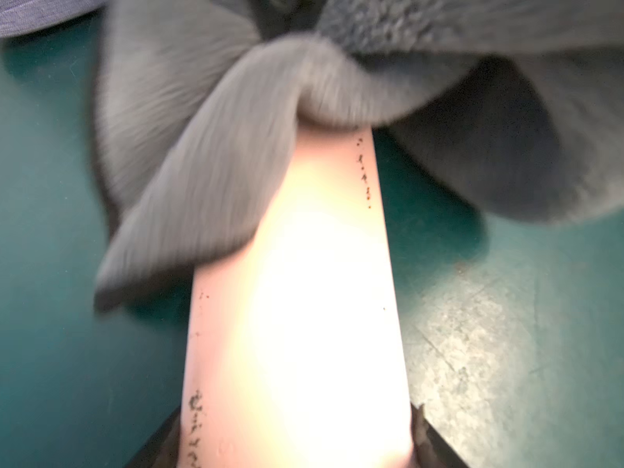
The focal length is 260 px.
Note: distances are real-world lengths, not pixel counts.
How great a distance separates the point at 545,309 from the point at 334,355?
0.09 m

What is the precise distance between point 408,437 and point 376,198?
0.237ft

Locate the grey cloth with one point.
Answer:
(206,181)

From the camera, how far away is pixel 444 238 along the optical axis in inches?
4.76

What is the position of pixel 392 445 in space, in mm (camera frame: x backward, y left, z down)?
(-77, -23, 58)

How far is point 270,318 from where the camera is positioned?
8.5 centimetres

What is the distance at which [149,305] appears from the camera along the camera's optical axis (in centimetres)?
11.4

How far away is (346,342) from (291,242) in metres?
0.04

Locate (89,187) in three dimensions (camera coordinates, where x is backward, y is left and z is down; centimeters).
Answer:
(-13.6, 12.3, -2.4)

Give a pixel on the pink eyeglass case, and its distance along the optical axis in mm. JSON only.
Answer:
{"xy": [298, 323], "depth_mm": 86}

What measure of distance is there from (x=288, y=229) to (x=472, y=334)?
83 millimetres

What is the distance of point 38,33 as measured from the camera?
0.18 meters

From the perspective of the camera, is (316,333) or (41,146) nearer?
(316,333)

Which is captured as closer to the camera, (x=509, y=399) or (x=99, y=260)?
(x=509, y=399)

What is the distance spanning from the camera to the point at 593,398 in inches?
3.99

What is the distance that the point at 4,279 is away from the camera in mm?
119

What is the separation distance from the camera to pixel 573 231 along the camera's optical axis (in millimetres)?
121

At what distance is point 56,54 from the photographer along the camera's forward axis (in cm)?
16.9

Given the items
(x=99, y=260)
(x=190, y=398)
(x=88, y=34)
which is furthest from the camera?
(x=88, y=34)
